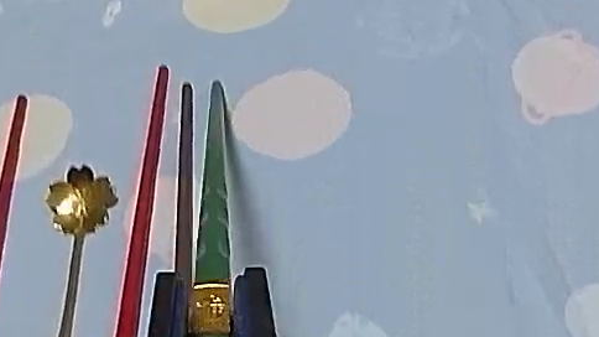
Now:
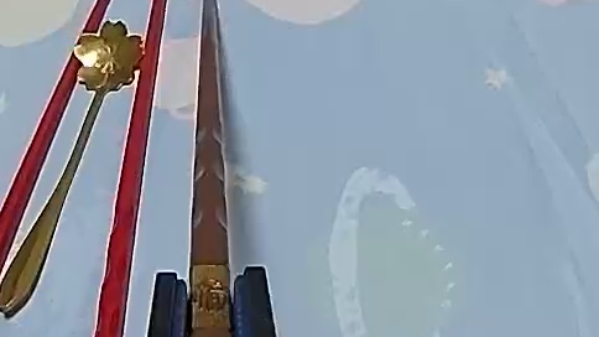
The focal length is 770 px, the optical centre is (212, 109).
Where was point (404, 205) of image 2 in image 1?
out of view
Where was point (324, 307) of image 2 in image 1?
out of view
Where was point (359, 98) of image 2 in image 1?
[343, 238]
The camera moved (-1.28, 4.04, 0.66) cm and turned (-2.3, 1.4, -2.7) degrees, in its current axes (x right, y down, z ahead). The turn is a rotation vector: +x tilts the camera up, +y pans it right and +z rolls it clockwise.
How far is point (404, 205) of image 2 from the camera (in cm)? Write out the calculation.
In image 1: out of view, so can't triangulate
Depth by eye ~ 23.1 cm
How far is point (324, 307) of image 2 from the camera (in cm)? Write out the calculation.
In image 1: out of view, so can't triangulate
Depth by eye ~ 21.4 cm
